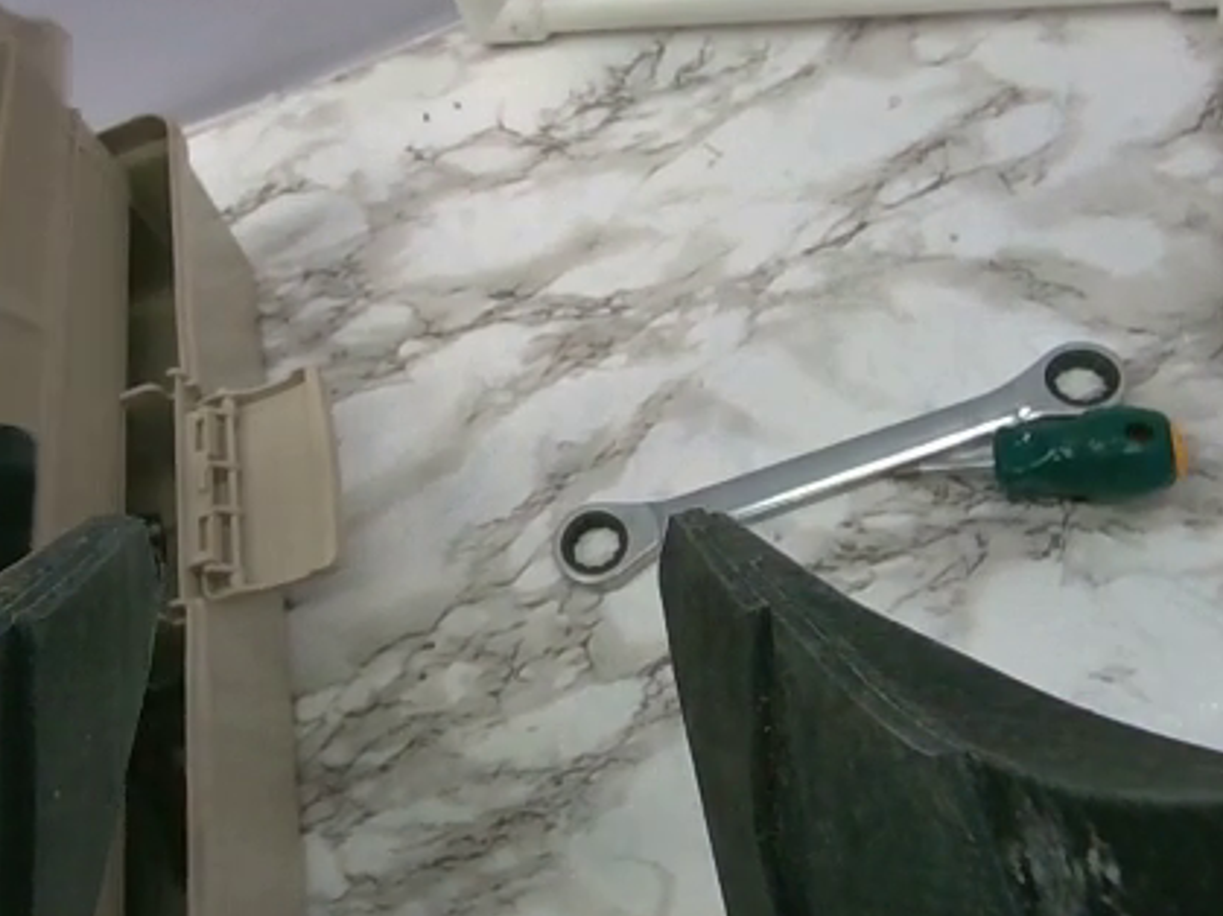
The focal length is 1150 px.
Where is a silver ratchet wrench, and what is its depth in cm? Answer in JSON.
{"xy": [605, 541], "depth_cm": 48.3}
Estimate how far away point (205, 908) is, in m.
0.362
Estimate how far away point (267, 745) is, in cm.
44.4
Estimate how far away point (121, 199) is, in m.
0.506
